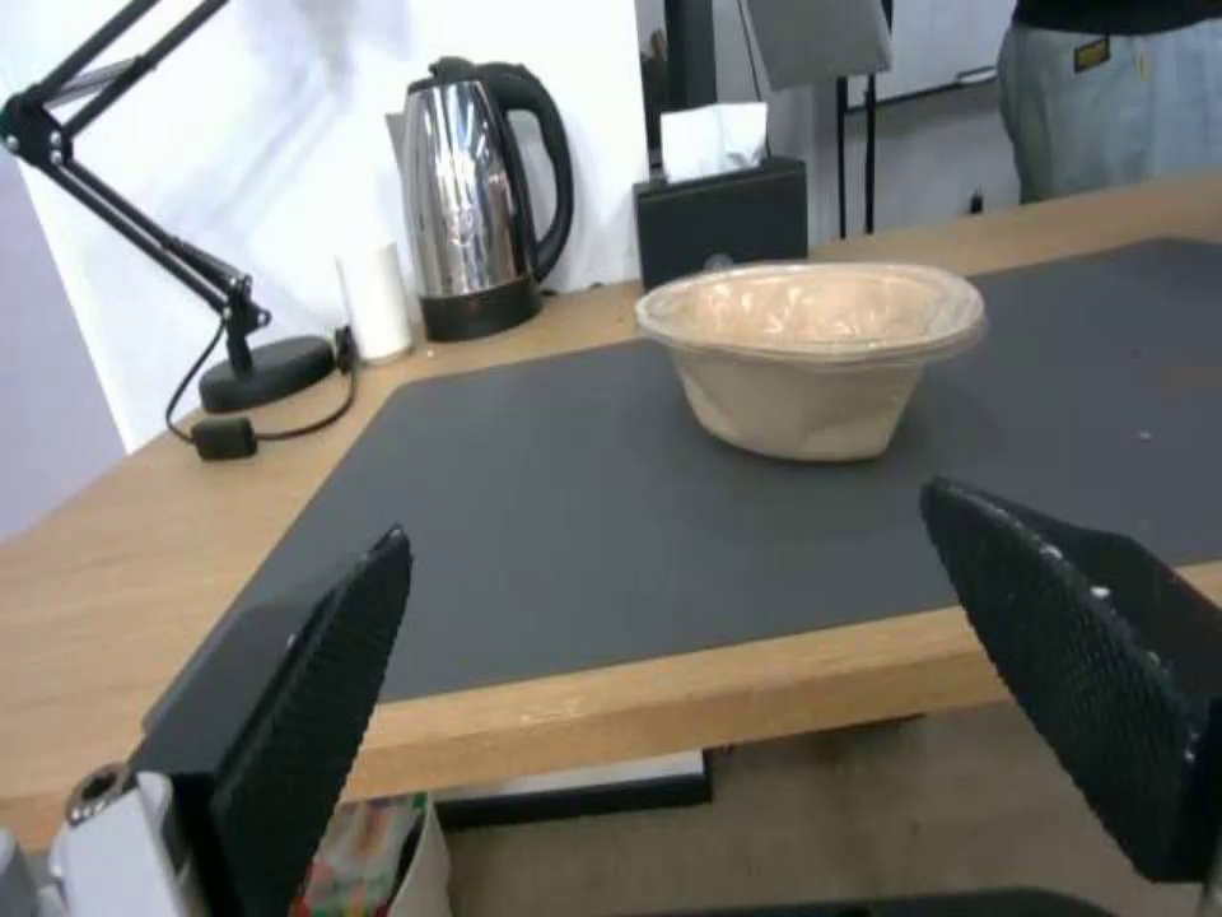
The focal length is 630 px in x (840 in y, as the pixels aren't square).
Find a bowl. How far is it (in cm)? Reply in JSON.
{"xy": [811, 353], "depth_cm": 28.7}
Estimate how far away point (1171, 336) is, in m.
0.379
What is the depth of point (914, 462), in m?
0.320
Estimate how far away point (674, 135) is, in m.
0.707
